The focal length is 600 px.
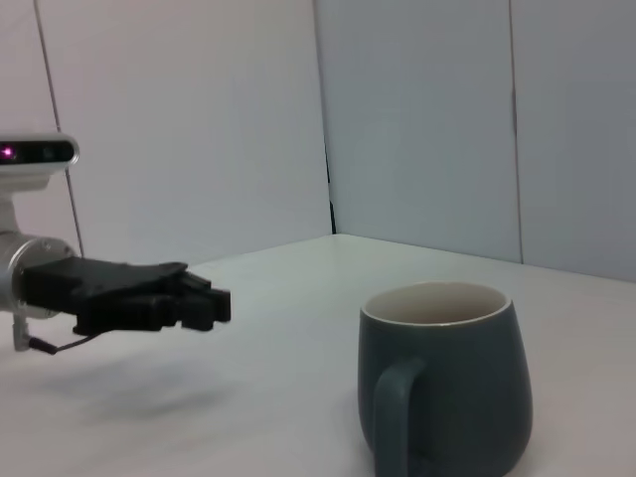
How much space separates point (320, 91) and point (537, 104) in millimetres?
447

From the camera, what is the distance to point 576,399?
0.385m

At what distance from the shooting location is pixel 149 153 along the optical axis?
0.881 m

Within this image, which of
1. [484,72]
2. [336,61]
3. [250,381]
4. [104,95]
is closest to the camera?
[250,381]

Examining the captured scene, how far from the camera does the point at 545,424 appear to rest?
0.359 metres

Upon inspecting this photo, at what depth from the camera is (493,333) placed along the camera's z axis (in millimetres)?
296

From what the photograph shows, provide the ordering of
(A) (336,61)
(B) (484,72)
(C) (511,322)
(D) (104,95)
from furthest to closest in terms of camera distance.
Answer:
(A) (336,61)
(D) (104,95)
(B) (484,72)
(C) (511,322)

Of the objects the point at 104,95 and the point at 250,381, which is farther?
the point at 104,95

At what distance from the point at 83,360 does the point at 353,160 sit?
1.844ft

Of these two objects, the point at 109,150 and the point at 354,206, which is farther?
the point at 354,206

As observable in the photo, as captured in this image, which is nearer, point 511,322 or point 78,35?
point 511,322

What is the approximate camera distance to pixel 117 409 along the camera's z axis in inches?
17.24

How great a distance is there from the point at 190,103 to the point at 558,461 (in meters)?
0.743

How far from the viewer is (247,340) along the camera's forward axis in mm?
560

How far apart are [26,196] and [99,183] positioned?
95 millimetres

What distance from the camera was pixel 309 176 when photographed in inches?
40.97

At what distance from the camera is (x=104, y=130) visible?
844 mm

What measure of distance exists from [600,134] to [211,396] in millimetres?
454

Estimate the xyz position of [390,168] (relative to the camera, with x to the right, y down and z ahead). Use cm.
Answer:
(9.9, -10.8, 90.7)

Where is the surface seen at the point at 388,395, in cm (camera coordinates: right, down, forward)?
(2.9, 7.0, 27.4)

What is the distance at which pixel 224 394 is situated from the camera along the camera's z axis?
44.6cm

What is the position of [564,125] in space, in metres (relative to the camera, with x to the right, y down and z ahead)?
(0.255, -0.121, 0.643)

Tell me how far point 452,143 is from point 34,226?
1.854 ft
